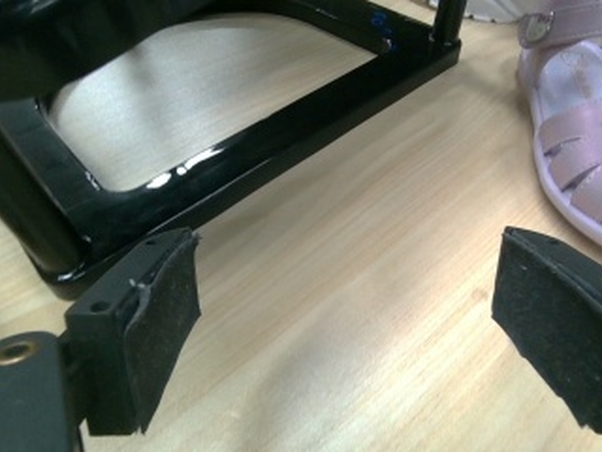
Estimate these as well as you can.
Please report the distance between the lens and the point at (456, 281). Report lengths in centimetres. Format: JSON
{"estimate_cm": 16.0}

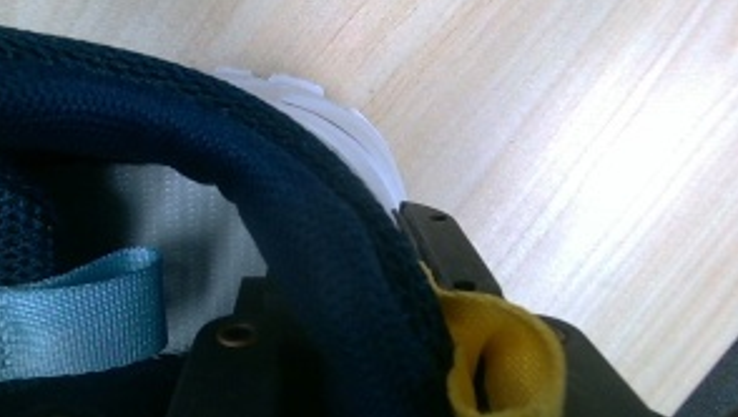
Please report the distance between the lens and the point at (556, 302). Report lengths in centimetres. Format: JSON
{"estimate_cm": 17.9}

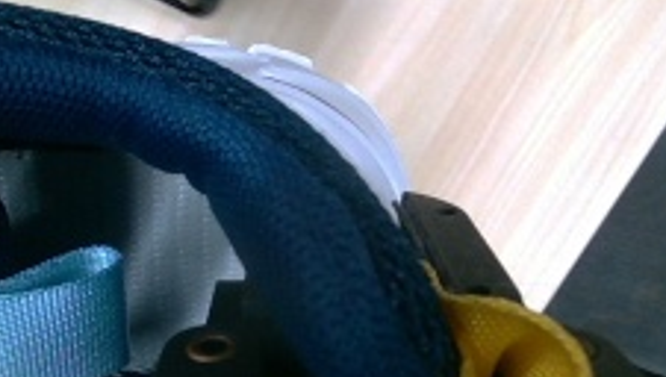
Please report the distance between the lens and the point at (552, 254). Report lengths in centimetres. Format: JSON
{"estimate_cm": 37.7}

